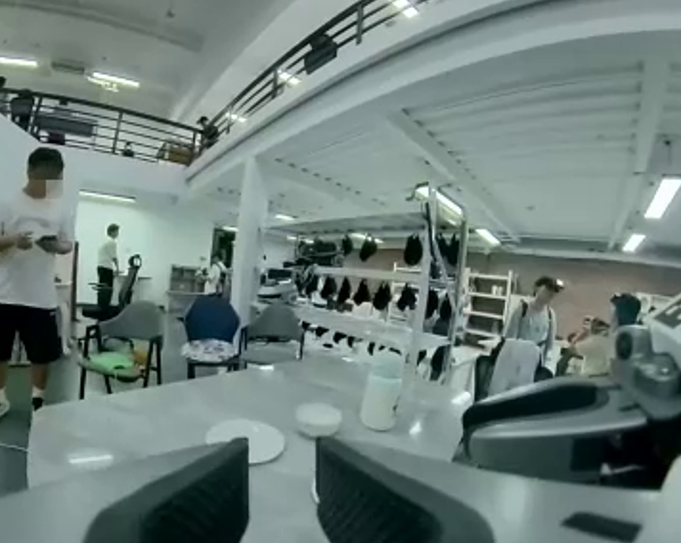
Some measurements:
* **real distance the spot at (x=387, y=194) to the person at (x=27, y=282):** 471 cm
* **the plate at (x=266, y=442) ↔ the spot at (x=308, y=86) distance:** 259 cm
* **the person at (x=27, y=282) camera distance:** 102 cm
* **range to the plate at (x=266, y=442):** 48 cm
* **direct distance the spot at (x=199, y=255)–the spot at (x=87, y=148):** 303 cm
